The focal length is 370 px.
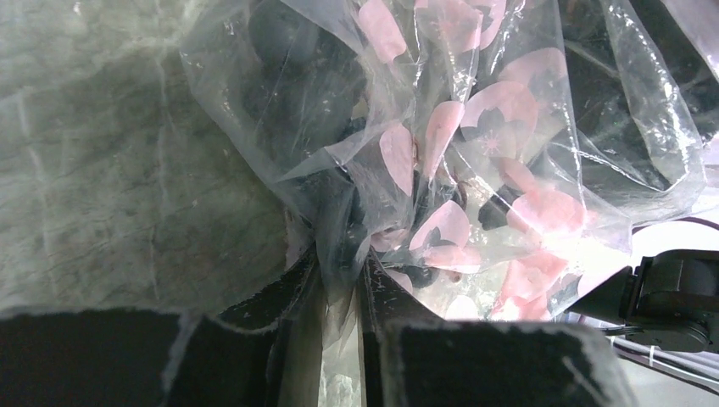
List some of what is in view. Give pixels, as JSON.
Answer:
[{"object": "bag", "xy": [475, 170]}]

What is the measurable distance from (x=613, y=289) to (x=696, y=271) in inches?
2.58

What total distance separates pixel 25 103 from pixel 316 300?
86 millimetres

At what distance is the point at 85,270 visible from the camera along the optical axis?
99 mm

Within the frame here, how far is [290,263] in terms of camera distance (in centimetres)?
14.9

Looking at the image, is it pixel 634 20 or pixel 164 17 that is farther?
pixel 634 20

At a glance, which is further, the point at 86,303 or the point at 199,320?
the point at 86,303

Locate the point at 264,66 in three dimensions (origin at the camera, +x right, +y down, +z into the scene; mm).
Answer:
(-32, -47, 124)

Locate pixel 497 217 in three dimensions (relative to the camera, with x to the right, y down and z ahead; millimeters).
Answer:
(52, 4, 137)

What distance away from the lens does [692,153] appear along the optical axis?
14.4cm

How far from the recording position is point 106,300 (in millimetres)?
103

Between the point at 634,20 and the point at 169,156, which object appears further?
the point at 634,20

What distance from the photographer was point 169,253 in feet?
0.376

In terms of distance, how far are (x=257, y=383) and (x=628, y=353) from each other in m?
0.797

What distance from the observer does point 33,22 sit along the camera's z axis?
0.282ft

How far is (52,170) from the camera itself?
0.301 ft

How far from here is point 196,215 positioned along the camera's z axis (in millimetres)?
119
